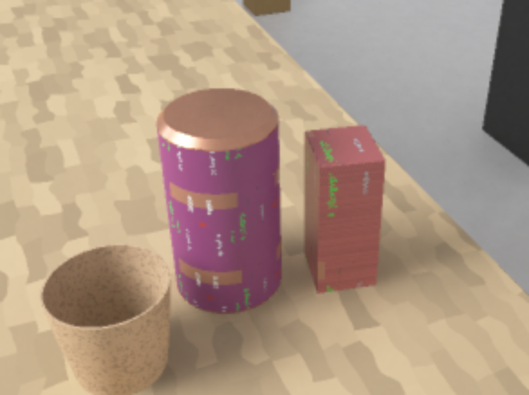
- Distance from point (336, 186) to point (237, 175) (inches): 2.4
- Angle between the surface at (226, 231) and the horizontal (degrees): 90
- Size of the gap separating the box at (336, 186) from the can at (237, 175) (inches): 0.7
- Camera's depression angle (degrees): 35
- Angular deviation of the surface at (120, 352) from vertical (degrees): 7
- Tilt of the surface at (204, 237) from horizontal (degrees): 90
